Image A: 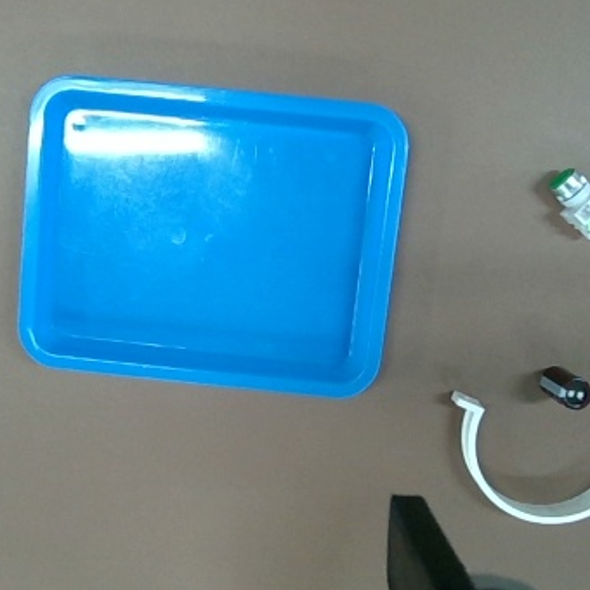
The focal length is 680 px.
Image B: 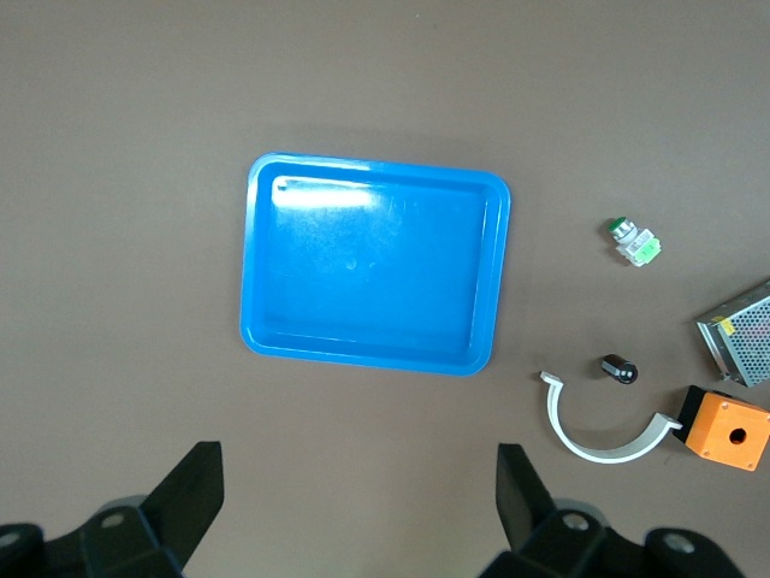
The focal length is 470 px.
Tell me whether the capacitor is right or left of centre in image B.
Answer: Right.
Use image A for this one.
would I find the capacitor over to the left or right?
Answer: Right.
